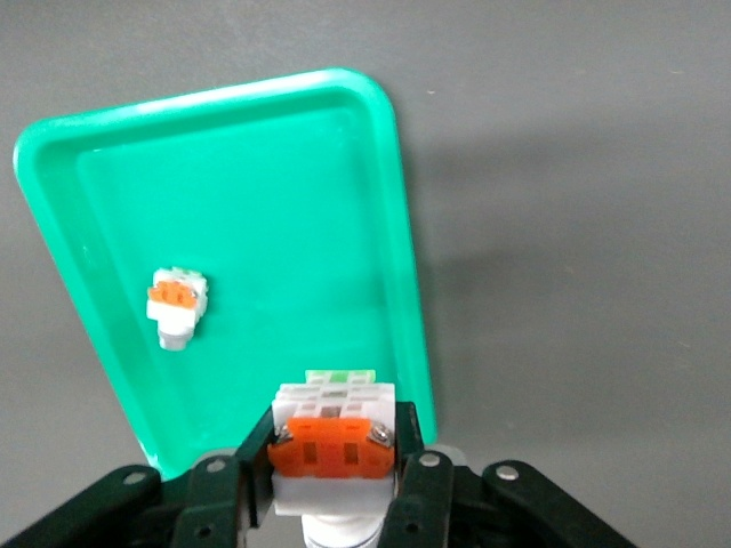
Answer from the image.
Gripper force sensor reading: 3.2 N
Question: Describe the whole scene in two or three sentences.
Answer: A green tray with rounded corners and a raised rim rests on a plain grey surface, with a small white and orange part lying inside it. At the bottom of the view, black gripper fingers hold a similar white and orange part. The grey surface to the right of the tray is mostly bare, with soft shadows across it.

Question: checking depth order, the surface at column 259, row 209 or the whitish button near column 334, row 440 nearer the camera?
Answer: whitish button near column 334, row 440

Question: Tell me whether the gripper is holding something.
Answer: Yes, it is.

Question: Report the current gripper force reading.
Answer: The gripper force reading is 3.2 N.

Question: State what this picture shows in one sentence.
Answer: A black gripper holds a white and orange part near the edge of a green tray that has a similar part lying in it.

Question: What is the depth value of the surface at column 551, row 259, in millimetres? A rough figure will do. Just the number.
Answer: 354

